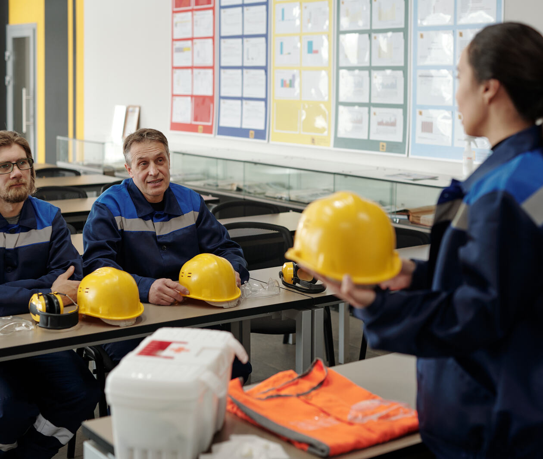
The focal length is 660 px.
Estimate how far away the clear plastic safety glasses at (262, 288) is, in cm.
267.0
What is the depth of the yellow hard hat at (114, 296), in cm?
219.1
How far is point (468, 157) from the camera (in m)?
4.578
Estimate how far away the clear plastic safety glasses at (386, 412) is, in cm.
148.1
